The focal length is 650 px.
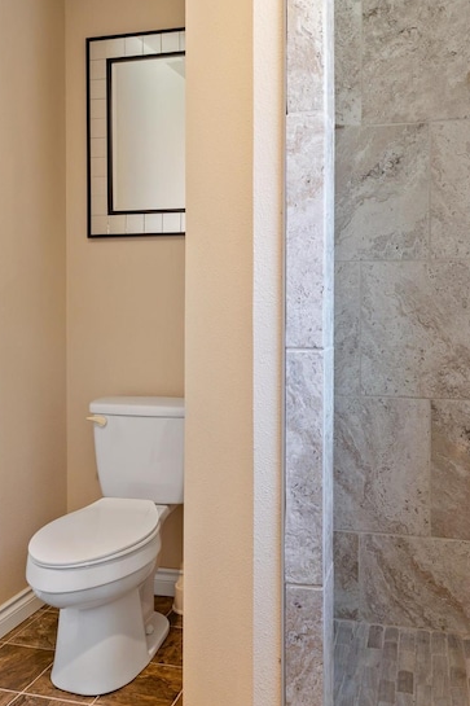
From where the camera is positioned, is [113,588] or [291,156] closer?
[291,156]

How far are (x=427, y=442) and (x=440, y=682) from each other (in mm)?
693

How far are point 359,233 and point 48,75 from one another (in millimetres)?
1423

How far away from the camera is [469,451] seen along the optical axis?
2112mm

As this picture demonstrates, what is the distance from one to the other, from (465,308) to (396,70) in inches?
32.3

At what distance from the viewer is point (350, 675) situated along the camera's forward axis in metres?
1.97

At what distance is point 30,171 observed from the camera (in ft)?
8.22

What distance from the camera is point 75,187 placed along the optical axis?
2.72m

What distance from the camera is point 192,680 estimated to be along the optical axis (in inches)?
65.3

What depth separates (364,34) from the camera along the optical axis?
209cm

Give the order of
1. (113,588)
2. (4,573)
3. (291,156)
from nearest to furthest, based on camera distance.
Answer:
(291,156)
(113,588)
(4,573)

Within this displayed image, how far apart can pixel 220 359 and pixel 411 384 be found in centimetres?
94

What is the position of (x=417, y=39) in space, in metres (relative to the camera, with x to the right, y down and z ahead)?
(0.60, -1.03, 2.04)

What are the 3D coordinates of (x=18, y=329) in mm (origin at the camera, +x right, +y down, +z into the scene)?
(-800, -94, 2491)

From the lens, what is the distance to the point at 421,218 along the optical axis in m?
2.09

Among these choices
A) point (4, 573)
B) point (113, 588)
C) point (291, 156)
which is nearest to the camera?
point (291, 156)

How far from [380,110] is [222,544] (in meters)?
1.47

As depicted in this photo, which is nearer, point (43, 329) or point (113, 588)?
point (113, 588)

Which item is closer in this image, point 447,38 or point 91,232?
point 447,38

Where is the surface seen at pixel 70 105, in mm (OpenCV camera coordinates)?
(-682, -1035, 2705)

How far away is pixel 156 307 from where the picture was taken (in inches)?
104

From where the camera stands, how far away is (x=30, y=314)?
100 inches

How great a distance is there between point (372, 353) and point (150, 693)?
1.24 metres
